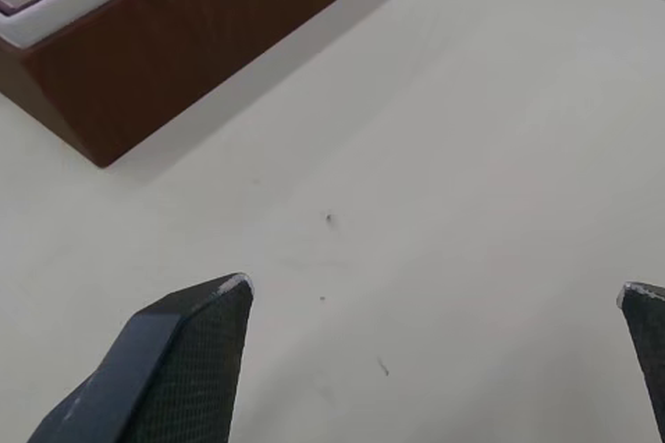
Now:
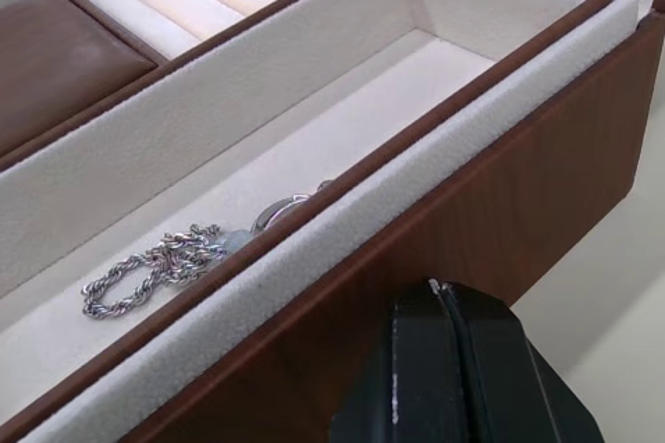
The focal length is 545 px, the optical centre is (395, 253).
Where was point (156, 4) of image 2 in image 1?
out of view
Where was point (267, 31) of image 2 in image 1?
out of view
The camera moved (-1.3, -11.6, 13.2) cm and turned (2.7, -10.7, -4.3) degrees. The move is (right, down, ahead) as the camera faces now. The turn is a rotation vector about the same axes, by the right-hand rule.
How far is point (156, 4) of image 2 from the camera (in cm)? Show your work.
In image 1: out of view, so can't triangulate
Estimated depth: about 14.9 cm
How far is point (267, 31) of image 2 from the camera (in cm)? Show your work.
In image 1: out of view, so can't triangulate
Estimated depth: about 12.6 cm
